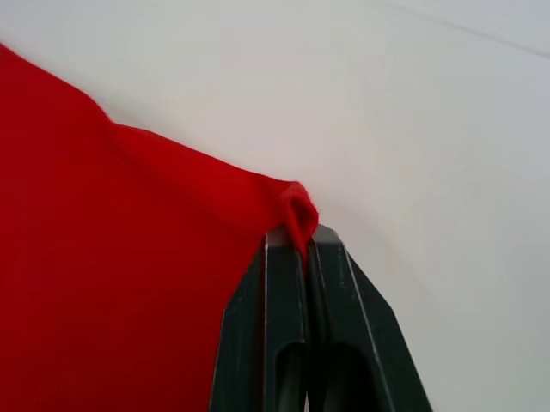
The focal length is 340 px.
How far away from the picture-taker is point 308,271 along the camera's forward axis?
6.8 centimetres

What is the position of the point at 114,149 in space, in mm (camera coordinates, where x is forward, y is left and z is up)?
(118, 56, 19)

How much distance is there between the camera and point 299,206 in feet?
0.28

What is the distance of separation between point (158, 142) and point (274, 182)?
0.04 m

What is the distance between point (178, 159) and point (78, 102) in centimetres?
5.0

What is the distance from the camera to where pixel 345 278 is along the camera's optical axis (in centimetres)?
6.4

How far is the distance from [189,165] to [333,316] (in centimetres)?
7.5

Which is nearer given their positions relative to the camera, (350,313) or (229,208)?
(350,313)

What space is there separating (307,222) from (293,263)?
0.048ft

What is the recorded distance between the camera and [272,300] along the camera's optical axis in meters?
0.06

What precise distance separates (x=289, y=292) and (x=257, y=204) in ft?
0.14

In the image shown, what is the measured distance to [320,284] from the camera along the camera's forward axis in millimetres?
63

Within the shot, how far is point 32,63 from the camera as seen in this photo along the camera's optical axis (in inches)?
5.42

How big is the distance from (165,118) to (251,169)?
0.133ft

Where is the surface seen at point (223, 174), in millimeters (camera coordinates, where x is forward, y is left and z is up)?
(110, 17, 10)

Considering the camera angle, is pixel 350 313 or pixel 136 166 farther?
pixel 136 166

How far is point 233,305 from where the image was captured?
0.202 feet

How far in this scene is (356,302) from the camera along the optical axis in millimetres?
61

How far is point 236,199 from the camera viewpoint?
0.10 metres

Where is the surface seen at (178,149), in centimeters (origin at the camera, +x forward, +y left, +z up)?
(11.8, 3.4, 1.9)

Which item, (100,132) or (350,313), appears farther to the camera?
(100,132)
